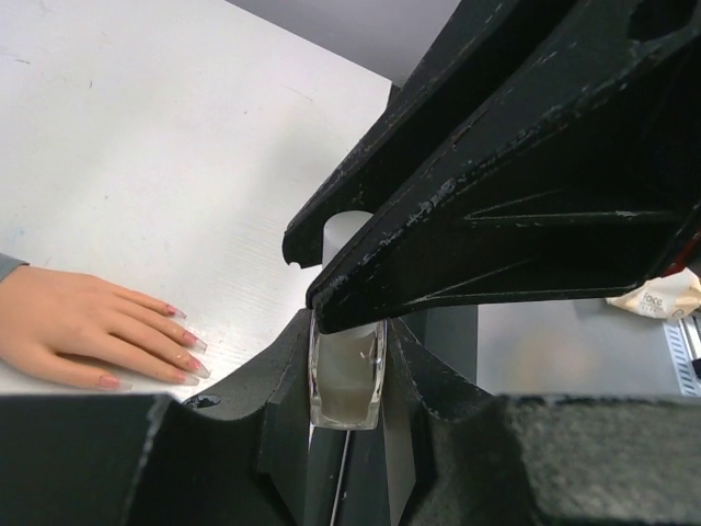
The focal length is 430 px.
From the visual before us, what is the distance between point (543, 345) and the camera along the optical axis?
53.8 centimetres

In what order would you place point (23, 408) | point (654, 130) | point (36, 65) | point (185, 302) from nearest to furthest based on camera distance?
point (23, 408), point (654, 130), point (185, 302), point (36, 65)

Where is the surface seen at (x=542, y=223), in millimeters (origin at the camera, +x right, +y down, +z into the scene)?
(37, -9, 83)

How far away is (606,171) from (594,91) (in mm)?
24

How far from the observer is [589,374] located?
1.788 ft

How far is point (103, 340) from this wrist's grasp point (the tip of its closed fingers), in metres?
0.265

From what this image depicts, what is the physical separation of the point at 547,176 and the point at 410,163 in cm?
3.2

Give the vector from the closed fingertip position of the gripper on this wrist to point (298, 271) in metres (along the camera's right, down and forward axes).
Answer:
(-0.057, -0.015, 0.313)

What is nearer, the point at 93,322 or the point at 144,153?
the point at 93,322

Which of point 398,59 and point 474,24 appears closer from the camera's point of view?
point 474,24

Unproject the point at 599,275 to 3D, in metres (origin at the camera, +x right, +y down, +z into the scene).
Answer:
(0.060, 0.001, 0.104)

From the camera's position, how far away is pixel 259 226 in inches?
18.56

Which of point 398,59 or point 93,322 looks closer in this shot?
point 93,322

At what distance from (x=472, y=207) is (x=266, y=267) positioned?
38.7 centimetres

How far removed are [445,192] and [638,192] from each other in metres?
0.043

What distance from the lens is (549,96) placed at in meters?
0.069

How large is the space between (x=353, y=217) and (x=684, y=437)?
7.9cm

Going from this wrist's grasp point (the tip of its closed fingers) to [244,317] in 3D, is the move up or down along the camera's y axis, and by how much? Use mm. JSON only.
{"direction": "down", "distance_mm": 29}

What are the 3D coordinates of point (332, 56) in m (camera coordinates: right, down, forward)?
(-0.032, -0.338, 0.678)

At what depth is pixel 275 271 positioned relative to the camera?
452 mm

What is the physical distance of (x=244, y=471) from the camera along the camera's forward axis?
54 mm

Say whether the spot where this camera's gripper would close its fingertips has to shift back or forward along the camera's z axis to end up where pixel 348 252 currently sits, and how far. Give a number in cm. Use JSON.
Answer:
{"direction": "back", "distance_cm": 5.8}

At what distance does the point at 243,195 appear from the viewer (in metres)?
0.485

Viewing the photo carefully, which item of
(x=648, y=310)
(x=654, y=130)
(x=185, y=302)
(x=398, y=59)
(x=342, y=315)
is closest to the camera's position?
(x=654, y=130)

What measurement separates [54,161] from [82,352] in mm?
214

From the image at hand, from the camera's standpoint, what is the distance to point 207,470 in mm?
47

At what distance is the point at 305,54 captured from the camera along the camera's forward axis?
655 millimetres
